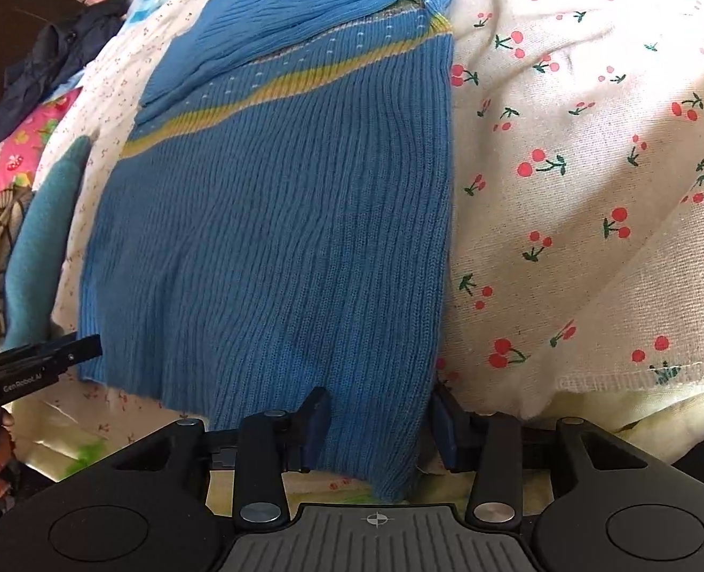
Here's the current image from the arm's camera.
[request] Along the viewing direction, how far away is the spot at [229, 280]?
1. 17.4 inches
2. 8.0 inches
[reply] 2
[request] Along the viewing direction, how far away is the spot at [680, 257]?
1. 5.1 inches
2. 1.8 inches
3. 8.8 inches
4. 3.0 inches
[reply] 4
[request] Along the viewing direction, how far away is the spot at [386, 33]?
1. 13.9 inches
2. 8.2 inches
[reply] 2
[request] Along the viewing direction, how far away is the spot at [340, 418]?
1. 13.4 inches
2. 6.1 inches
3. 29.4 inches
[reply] 2
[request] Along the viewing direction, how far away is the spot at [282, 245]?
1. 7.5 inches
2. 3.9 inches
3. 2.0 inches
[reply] 1
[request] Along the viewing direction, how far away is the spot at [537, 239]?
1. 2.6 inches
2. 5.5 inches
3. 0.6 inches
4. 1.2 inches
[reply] 2
